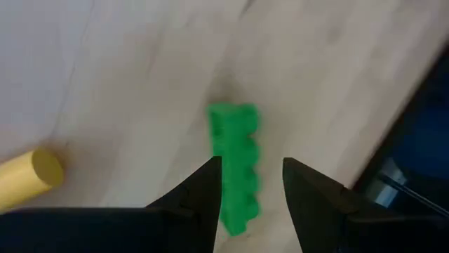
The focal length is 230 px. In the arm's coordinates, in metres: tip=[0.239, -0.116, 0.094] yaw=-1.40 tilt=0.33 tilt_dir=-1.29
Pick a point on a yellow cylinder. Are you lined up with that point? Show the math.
Yellow cylinder: at (29, 175)
Going straight down, the gripper lands at: (200, 115)
Error right in the picture ≈ -0.125 m
Error up in the picture ≈ -0.023 m
Picture right, in the arm's axes = (cos(yaw), sin(yaw)) = (cos(-1.40), sin(-1.40)) = (0.170, -0.985)
Picture up, in the arm's axes = (-sin(yaw), cos(yaw)) = (0.985, 0.170)
Move = error right · picture right + error up · picture up = -0.125 · (0.170, -0.985) + (-0.023) · (0.985, 0.170) = (-0.044, 0.119) m
New position = tip + move = (0.239, -0.116) + (-0.044, 0.119) = (0.195, 0.003) m
Distance to move = √((-0.044)² + 0.119²) = 0.127 m
Lined up (within 0.02 m)? 0.127 ≥ 0.02, so no
